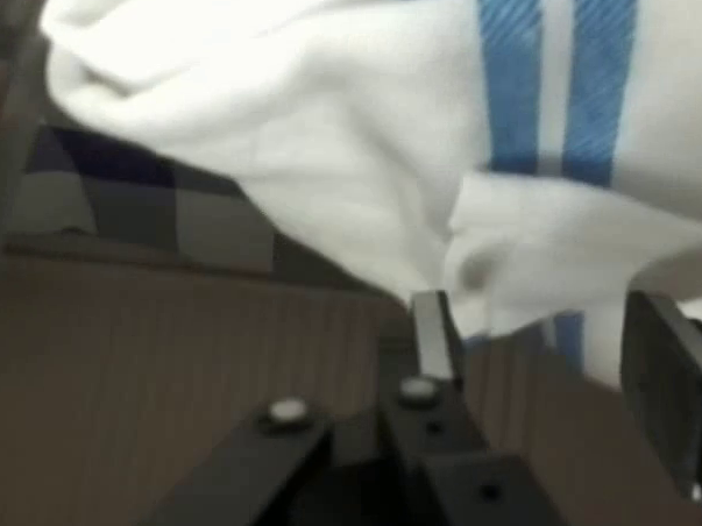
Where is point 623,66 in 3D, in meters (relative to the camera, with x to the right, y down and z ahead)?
(0.046, -0.033, 0.143)

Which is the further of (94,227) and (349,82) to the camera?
(94,227)

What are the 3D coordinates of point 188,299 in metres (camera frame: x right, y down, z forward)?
(-0.085, 0.019, 0.452)

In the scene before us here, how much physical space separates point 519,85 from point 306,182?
0.05 m

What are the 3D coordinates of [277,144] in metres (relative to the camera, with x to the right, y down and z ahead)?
(-0.014, -0.022, 0.162)

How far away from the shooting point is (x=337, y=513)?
118 millimetres

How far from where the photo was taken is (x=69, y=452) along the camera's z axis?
0.45 meters

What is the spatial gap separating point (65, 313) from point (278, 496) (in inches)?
14.76

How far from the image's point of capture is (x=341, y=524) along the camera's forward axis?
119 mm

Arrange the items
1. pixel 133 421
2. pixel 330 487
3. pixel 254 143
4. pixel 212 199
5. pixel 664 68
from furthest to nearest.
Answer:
pixel 133 421 > pixel 212 199 > pixel 254 143 > pixel 664 68 > pixel 330 487

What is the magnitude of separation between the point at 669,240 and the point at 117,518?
354 mm

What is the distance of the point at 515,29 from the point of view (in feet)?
0.46

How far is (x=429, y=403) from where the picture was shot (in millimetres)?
124

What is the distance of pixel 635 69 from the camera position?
14.3cm

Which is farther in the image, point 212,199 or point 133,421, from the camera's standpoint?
point 133,421

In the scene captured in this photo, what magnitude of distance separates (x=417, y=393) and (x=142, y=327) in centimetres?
34.5

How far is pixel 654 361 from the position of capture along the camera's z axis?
16.0cm

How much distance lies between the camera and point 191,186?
37.3 centimetres

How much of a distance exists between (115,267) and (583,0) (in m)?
0.36

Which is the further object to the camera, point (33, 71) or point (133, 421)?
point (133, 421)

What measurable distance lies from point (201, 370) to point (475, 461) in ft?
1.17

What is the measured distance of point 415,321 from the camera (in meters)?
0.15

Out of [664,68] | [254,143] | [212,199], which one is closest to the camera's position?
[664,68]
